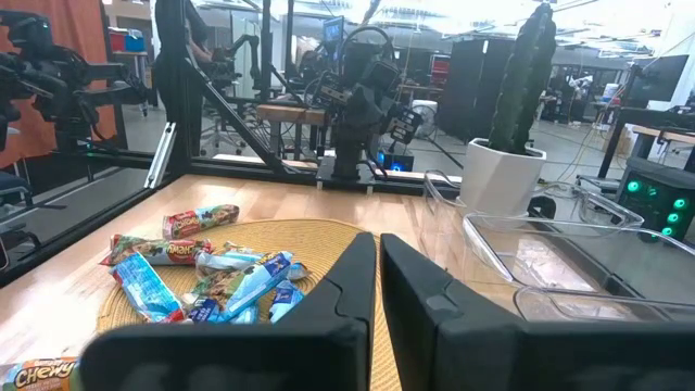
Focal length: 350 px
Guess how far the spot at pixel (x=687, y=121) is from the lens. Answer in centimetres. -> 314.1 cm
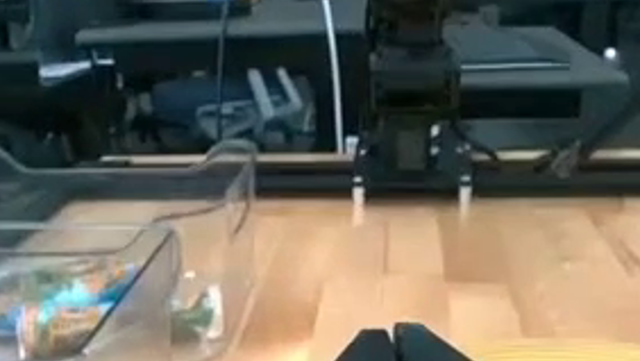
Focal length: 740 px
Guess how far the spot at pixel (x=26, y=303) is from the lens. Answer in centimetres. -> 50.3 cm
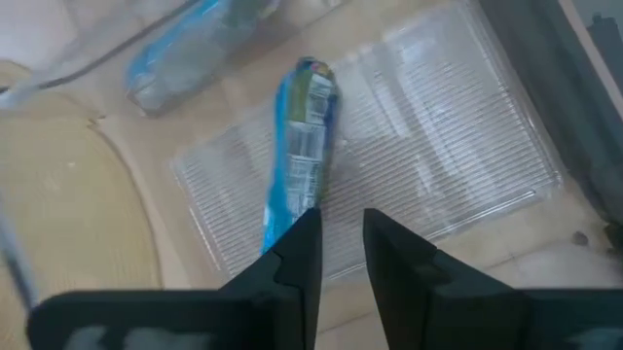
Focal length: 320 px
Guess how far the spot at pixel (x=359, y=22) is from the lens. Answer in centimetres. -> 18.3 cm
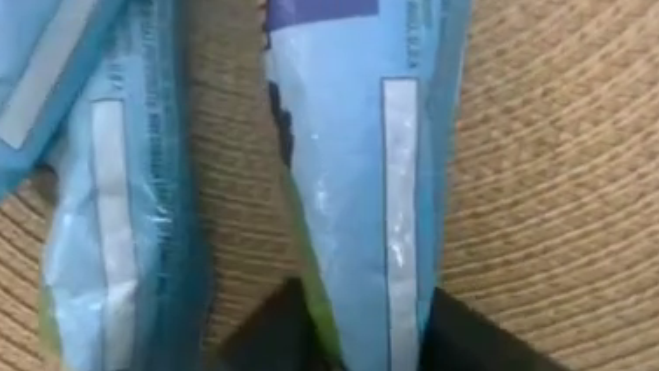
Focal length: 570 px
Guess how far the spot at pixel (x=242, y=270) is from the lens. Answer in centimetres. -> 11.5 cm
